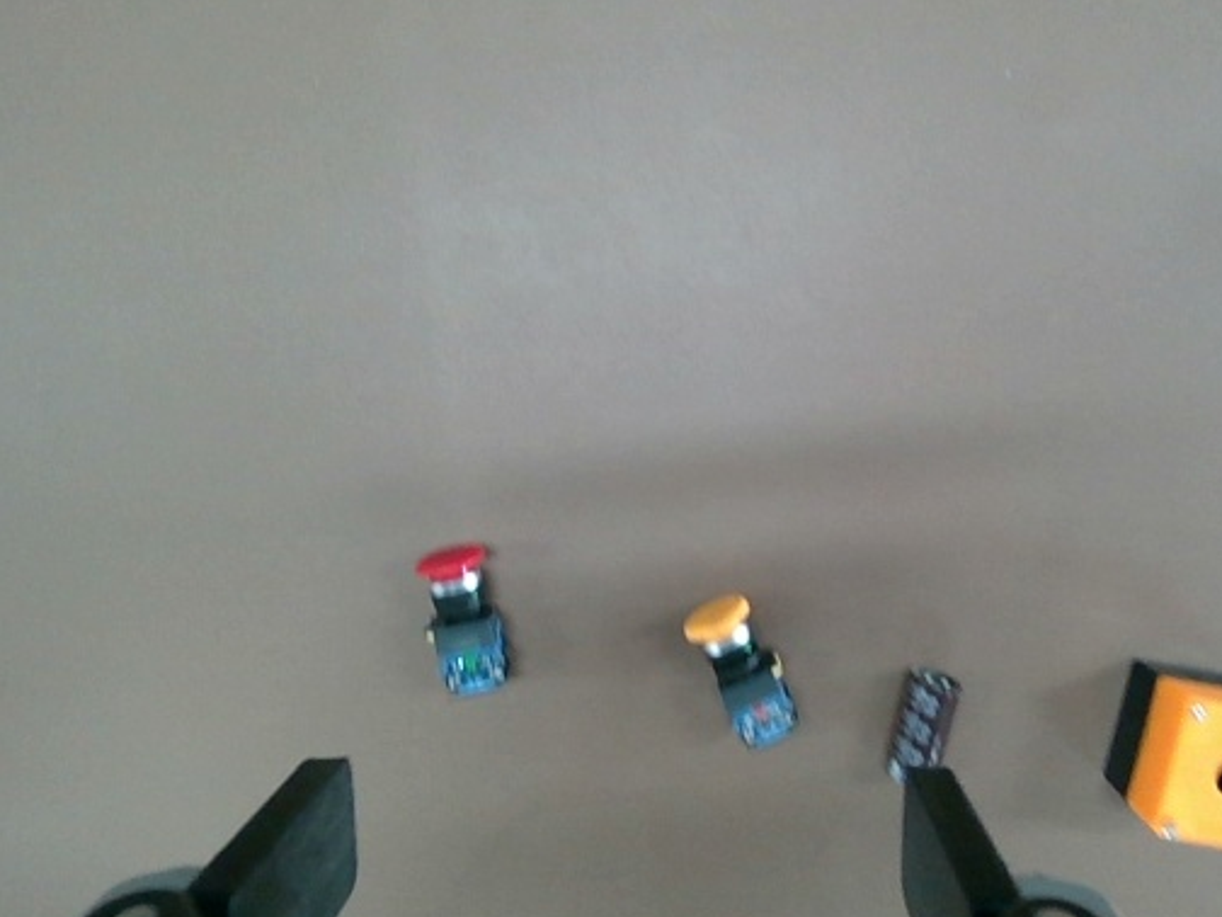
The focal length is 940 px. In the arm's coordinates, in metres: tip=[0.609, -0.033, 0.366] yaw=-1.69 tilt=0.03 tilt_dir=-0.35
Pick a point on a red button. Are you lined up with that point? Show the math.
Red button: pixel (454, 564)
Going straight down, the gripper lands at: (670, 496)
Gap right in the image ≈ -0.116 m
Gap up in the image ≈ -0.032 m
Image right, in the arm's axes = (cos(yaw), sin(yaw)) = (cos(-1.69), sin(-1.69)) = (-0.119, -0.993)
Image up, in the arm's axes = (-sin(yaw), cos(yaw)) = (0.993, -0.119)
Move = gap right × image right + gap up × image up = -0.116 × (-0.119, -0.993) + (-0.032) × (0.993, -0.119) = (-0.018, 0.119) m
Goal = tip + move = (0.609, -0.033) + (-0.018, 0.119) = (0.591, 0.086) m
Distance to move = √((-0.018)² + 0.119²) = 0.120 m
Lined up (within 0.02 m)? 0.120 ≥ 0.02, so no
